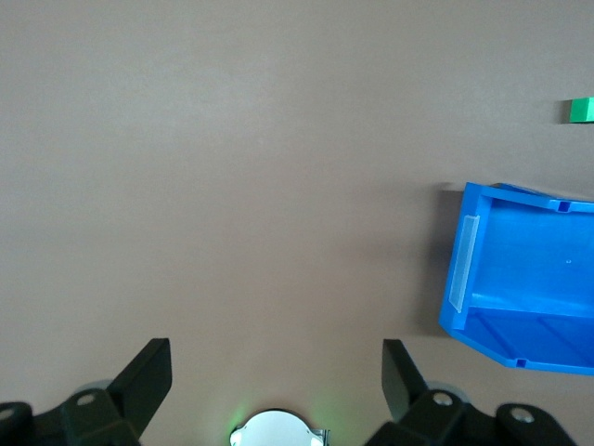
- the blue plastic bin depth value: 0.584 m
